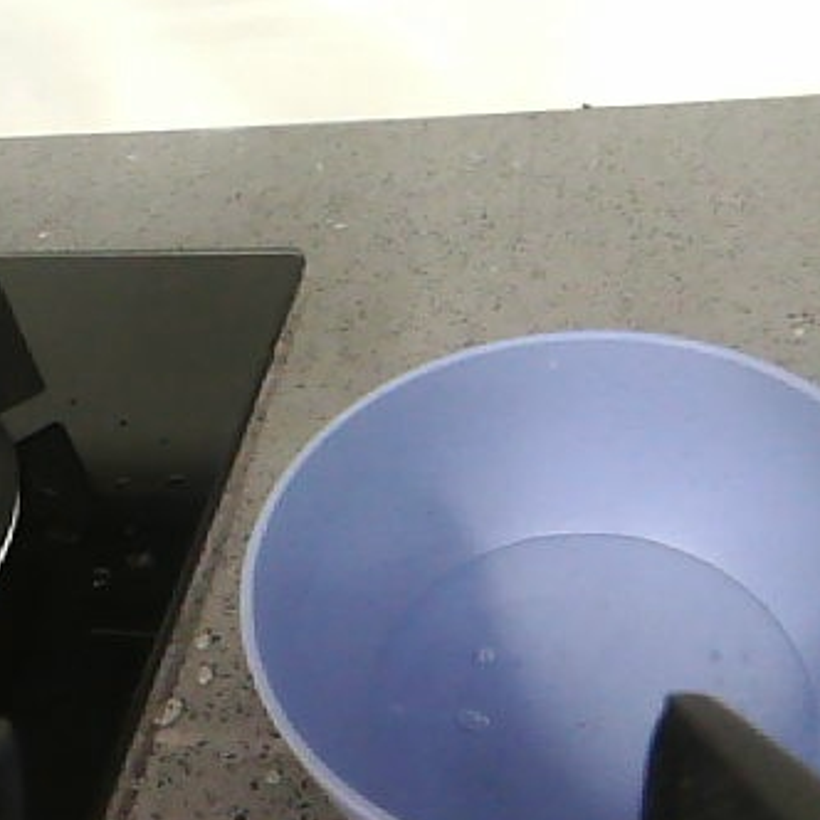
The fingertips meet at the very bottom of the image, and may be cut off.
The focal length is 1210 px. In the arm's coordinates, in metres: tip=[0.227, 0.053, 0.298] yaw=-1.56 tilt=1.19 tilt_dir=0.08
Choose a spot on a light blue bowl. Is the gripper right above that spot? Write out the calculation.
Light blue bowl: at (601, 616)
Spot straight below the gripper: below the image
Offset right in the image: about 0.043 m
Offset up in the image: about 0.143 m
Image right, in the arm's axes = (cos(yaw), sin(yaw)) = (cos(-1.56), sin(-1.56)) = (0.011, -1.000)
Image up, in the arm's axes = (-sin(yaw), cos(yaw)) = (1.000, 0.011)
Move = offset right * image right + offset up * image up = 0.043 * (0.011, -1.000) + 0.143 * (1.000, 0.011) = (0.143, -0.041) m
Goal = tip + move = (0.227, 0.053) + (0.143, -0.041) = (0.370, 0.012) m
Length of the move = sqrt(0.143^2 + (-0.041)^2) = 0.149 m
Lined up (within 0.02 m)? 0.149 >= 0.02, so no
